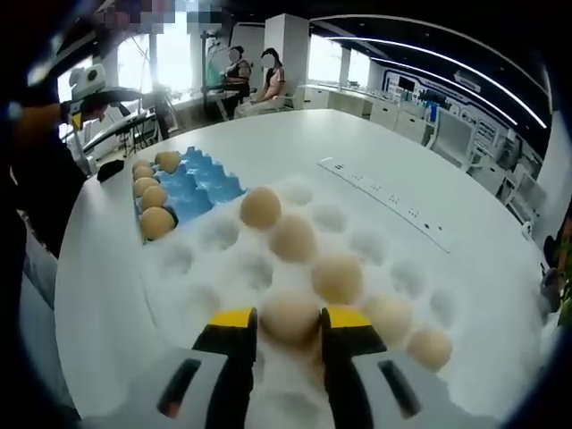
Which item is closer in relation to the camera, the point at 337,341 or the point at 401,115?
the point at 337,341

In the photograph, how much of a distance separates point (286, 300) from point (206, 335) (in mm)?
56

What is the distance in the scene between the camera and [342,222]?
19.2 centimetres

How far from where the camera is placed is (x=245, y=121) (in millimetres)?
588

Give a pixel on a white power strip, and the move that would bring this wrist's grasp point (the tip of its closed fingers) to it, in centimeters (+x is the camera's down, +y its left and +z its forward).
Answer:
(384, 201), offset (-8.5, -14.6, 14.9)

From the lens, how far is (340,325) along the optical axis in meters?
0.08

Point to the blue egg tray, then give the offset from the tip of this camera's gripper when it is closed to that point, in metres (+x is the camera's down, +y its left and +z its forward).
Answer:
(198, 183), offset (-0.105, 0.133, 0.107)

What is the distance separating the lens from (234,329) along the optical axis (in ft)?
0.25

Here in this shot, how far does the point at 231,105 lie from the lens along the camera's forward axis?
180.2cm

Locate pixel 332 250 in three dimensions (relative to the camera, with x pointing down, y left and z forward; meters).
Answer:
(0.027, -0.038, 0.159)

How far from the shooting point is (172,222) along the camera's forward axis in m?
0.18

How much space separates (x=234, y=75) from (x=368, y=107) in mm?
2974

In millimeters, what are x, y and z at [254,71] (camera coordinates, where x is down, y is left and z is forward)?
(-3442, 780, 3311)

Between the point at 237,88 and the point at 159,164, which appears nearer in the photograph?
the point at 159,164

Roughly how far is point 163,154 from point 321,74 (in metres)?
5.67

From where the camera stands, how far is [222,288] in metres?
0.13

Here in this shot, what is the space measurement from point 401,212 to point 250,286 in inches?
9.88

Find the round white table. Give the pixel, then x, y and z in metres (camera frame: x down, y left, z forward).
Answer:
(295, 152), at (-0.145, -0.016, 0.388)

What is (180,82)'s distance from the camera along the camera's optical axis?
2.59 m

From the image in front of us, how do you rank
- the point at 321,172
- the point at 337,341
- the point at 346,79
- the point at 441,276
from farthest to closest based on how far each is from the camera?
the point at 346,79
the point at 321,172
the point at 441,276
the point at 337,341

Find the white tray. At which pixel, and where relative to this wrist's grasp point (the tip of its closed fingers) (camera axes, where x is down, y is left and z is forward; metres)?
[183, 290], offset (0.002, 0.096, 0.000)
